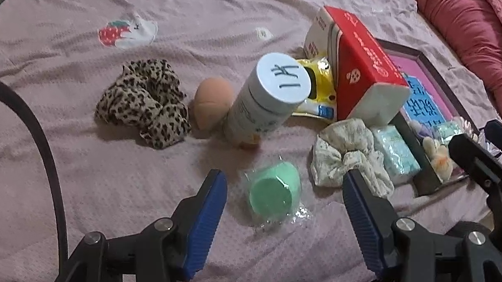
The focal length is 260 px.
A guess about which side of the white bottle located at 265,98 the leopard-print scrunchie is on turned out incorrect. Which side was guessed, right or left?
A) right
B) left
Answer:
A)
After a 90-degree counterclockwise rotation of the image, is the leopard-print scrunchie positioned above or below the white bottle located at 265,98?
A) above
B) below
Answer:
B)
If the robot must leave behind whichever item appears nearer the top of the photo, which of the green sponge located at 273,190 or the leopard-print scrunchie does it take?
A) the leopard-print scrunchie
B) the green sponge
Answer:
B)
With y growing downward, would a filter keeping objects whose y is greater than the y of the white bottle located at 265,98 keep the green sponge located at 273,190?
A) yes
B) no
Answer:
A)
